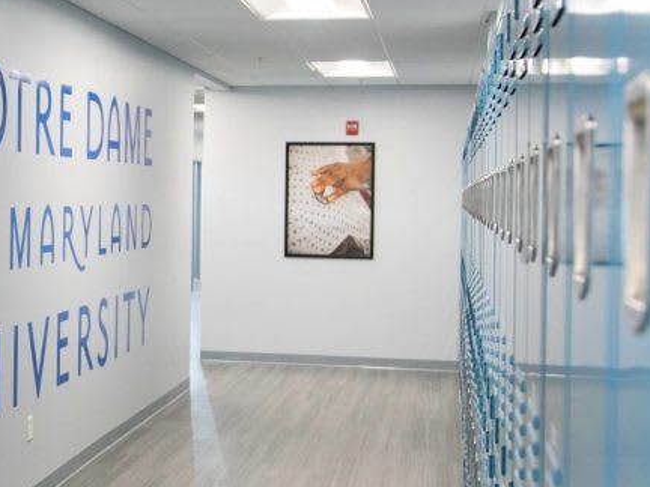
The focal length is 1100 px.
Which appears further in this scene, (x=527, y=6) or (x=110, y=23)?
(x=110, y=23)

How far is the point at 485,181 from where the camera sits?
2675 millimetres

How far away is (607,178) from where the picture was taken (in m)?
0.63

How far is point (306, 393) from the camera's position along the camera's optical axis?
26.1 ft

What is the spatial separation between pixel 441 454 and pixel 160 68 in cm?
286

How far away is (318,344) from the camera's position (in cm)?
912

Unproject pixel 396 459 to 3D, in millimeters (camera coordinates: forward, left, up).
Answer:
(6039, -380, -1172)

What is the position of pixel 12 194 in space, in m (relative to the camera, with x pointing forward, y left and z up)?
(4.45, 1.29, 0.20)

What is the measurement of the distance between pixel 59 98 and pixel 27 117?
42 cm

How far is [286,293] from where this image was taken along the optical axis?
915cm

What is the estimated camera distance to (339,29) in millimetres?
5801

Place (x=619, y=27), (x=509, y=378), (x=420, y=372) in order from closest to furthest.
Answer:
1. (x=619, y=27)
2. (x=509, y=378)
3. (x=420, y=372)

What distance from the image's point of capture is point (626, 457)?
1.94 feet

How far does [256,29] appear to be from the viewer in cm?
582

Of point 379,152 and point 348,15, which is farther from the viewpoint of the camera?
point 379,152

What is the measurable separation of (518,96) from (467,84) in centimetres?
748

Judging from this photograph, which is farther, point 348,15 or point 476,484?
point 348,15

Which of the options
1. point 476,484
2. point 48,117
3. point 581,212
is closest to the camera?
point 581,212

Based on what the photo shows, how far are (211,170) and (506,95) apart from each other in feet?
24.6

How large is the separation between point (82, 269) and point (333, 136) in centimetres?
402

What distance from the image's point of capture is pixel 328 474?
5.68 metres

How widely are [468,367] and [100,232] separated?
7.63ft

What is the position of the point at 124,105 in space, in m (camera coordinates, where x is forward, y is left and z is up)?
(6.03, 1.11, 0.76)
